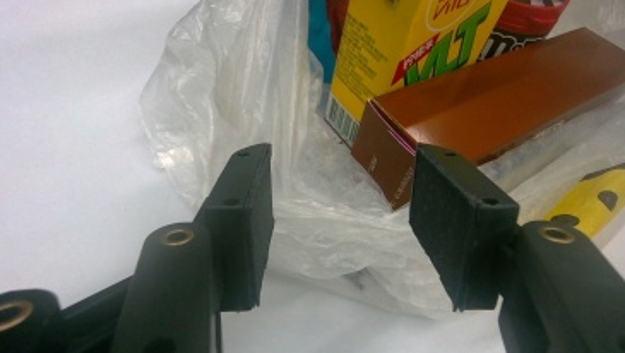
Question: Say the depth of the spot at column 543, row 28. Answer in a sentence.
Answer: In this image, the depth of the spot at column 543, row 28 is roughly 21.4 cm.

Question: Is the spot at column 108, row 302 at less than 3 cm from the camera?
Answer: no

Question: In this photo, does the spot at column 298, row 173 lie less than 8 cm from the point the shot was taken from?
Answer: no

Question: distance from camera to the spot at column 495, row 316? Answer in a sentence.
Answer: The spot at column 495, row 316 has a depth from the camera of 16.5 cm.

Question: Next: the spot at column 497, row 41 or the spot at column 596, row 194, which is closer to the camera? Answer in a sentence.
Answer: In the comparison between the spot at column 497, row 41 and the spot at column 596, row 194, the closer to the camera is the spot at column 596, row 194.

